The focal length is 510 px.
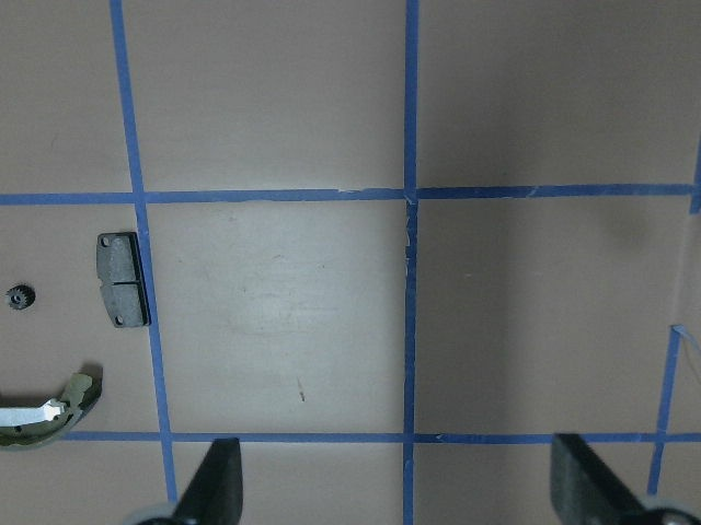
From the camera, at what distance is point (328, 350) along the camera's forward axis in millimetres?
479

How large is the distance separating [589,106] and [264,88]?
269mm

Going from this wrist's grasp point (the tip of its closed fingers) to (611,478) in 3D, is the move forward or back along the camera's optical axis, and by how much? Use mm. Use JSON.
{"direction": "back", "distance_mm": 42}

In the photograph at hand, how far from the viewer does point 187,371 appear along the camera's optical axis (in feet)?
1.61

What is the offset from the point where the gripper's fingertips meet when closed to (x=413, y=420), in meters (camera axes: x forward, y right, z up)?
(0.333, 0.046, -0.094)

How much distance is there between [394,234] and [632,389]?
0.881 feet

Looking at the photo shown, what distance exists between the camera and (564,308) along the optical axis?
0.46 metres

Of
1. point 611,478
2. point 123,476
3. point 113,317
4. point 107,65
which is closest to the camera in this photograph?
point 611,478

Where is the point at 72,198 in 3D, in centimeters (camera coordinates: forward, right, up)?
(45.4, -25.1, 5.9)

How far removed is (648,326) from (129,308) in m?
0.47

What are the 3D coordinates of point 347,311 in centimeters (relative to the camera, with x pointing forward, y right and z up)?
(46.9, -0.5, -4.3)

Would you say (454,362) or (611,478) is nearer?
(611,478)

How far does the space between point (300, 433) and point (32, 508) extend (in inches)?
12.02

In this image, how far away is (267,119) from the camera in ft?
1.41

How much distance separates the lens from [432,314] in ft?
1.53

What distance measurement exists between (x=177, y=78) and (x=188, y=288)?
0.604ft

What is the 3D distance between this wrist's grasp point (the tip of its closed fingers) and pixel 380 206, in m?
0.30

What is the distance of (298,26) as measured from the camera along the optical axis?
1.352 feet

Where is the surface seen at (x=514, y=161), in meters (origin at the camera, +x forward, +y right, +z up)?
(0.430, 0.136, 0.088)

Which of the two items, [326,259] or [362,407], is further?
[362,407]

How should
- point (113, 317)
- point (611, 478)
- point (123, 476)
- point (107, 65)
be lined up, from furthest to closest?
1. point (123, 476)
2. point (113, 317)
3. point (107, 65)
4. point (611, 478)

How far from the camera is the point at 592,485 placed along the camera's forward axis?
11.9 centimetres

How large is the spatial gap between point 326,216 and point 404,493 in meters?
0.29

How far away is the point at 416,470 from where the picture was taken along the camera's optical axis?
50.6 centimetres

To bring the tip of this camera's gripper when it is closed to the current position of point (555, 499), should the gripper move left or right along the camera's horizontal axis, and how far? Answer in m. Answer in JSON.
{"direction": "right", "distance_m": 0.044}

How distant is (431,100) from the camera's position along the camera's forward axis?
422 mm

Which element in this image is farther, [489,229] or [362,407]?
[362,407]
